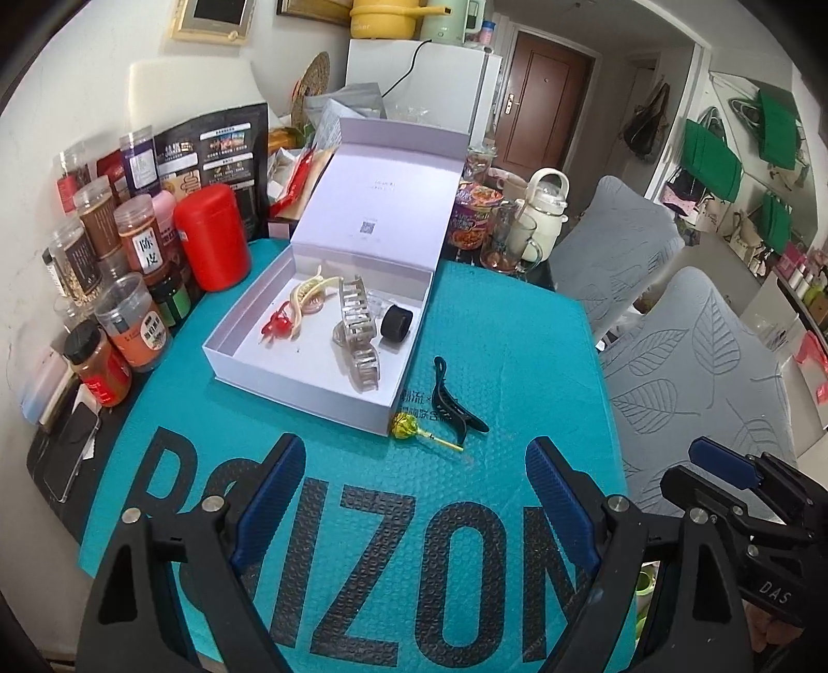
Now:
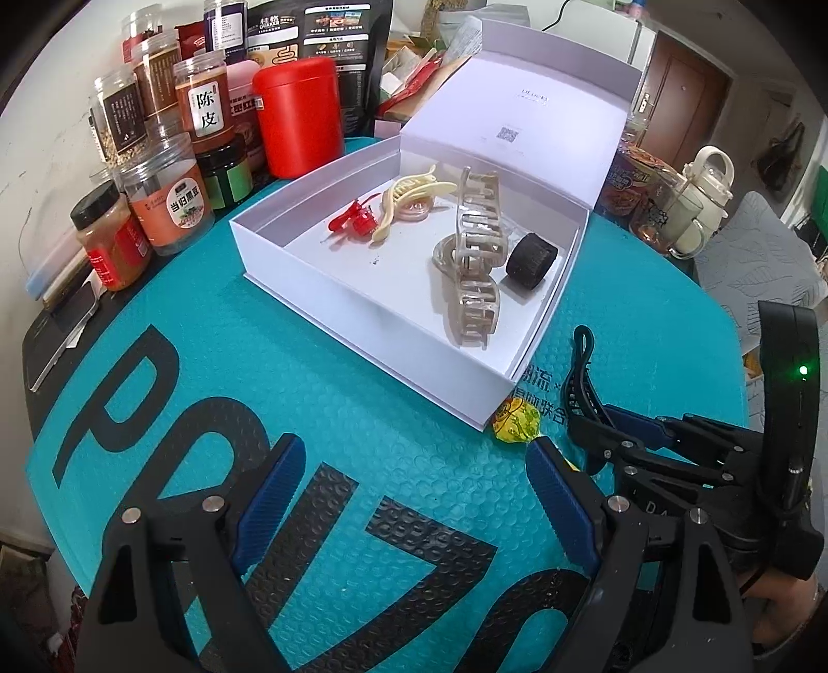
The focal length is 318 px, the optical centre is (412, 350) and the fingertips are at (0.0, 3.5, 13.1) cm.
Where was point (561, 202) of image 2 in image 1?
[411, 272]
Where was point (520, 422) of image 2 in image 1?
[405, 425]
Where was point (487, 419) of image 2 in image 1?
[387, 429]
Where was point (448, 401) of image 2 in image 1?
[362, 425]
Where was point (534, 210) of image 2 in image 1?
[395, 281]
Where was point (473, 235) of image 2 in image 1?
[354, 325]
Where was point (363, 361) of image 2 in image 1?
[309, 415]
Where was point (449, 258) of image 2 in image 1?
[343, 337]
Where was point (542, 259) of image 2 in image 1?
[401, 322]
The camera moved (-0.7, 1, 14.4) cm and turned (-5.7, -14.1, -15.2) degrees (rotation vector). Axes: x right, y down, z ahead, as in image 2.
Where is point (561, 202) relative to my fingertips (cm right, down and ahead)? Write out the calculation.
In image 1: (411, 272)
Lens distortion: too large to triangulate
Depth by eye ≈ 25.6 cm
Right of the camera ≈ 14.2 cm
Down from the camera ≈ -14.2 cm
From the fingertips = (right, down, depth) − fingertips = (14.2, -14.2, 25.6) − (0.0, 3.5, 13.1) = (14.2, -17.7, 12.5) cm
If I closed now, would that point be between the fingertips? no
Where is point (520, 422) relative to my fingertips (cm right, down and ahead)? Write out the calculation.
In image 1: (405, 425)
Lens distortion: too large to triangulate
Depth by eye ≈ 16.6 cm
Right of the camera ≈ 6.0 cm
Down from the camera ≈ 4.0 cm
From the fingertips = (right, down, depth) − fingertips = (6.0, 4.0, 16.6) − (0.0, 3.5, 13.1) = (6.0, 0.5, 3.5) cm
If I closed now, would that point be between the fingertips? no
